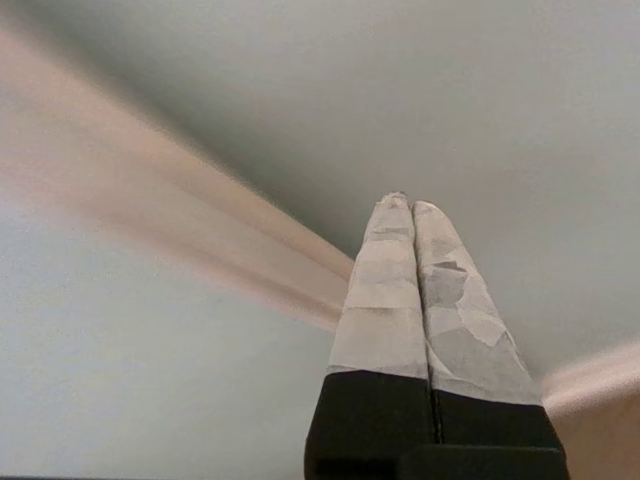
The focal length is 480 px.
Looking at pixel (269, 42) and pixel (581, 427), what sits nearer the lens is pixel (269, 42).
The camera depth at pixel (611, 464) is 72.1 cm.
Along the camera's viewing axis, pixel (589, 439) is 74.8 cm out.
The camera depth at pixel (519, 4) is 24.0 cm.
Measured in 3D, the distance from pixel (581, 427) to pixel (519, 4) is 75.7 cm.
The 3D distance between pixel (611, 464) and pixel (269, 42) comes to 82.9 cm.
